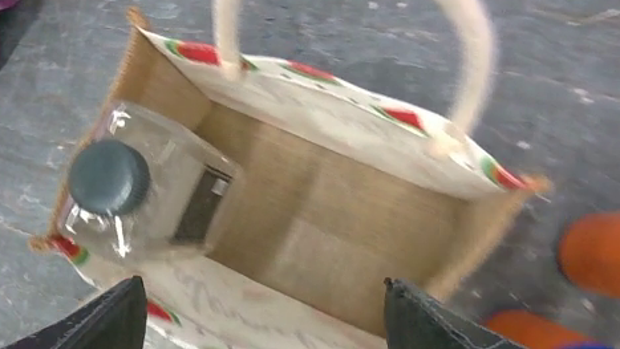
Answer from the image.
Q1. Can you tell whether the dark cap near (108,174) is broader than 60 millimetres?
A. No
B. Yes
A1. A

